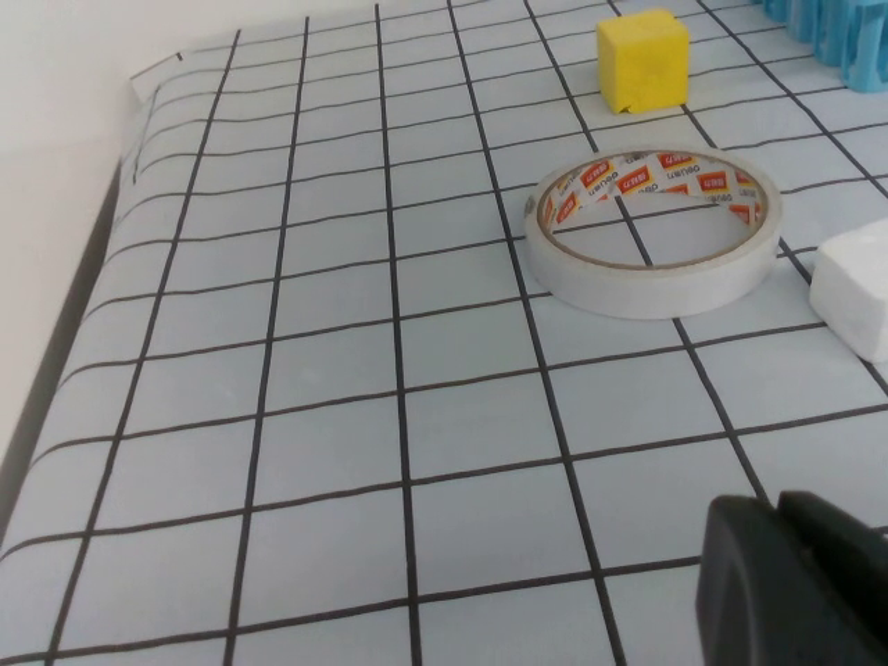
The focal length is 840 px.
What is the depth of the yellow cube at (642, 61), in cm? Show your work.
Physical span: about 4.4 cm
Endpoints: (598, 63), (688, 59)
Span in pixels = sqrt((688 - 598)^2 + (63 - 59)^2) = 90 px
Distance = focal length * physical span / span in pixels = 840 * 4.4 / 90 = 41.1 cm
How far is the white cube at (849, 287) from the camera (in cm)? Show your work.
Physical span: about 3.7 cm
Endpoints: (849, 232), (849, 346)
Span in pixels = 346 - 232 = 114 px
Distance = focal length * physical span / span in pixels = 840 * 3.7 / 114 = 27.3 cm
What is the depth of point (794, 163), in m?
0.37
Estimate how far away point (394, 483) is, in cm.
26.1
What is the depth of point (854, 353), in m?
0.28
